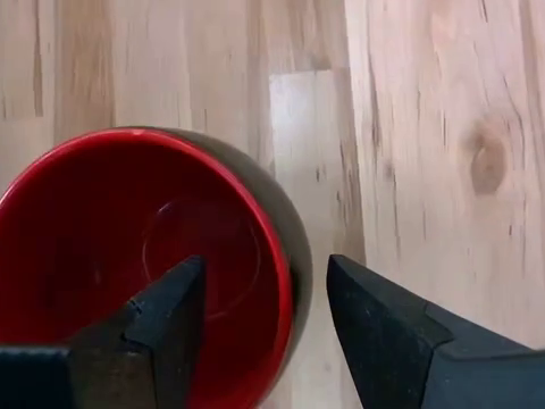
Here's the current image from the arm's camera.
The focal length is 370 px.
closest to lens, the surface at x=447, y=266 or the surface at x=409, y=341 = surface at x=409, y=341
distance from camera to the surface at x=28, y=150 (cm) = 20
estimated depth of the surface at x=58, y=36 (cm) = 21
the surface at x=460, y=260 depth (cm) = 20
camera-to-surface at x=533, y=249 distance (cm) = 20
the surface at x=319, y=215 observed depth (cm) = 20
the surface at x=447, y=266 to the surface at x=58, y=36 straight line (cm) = 25
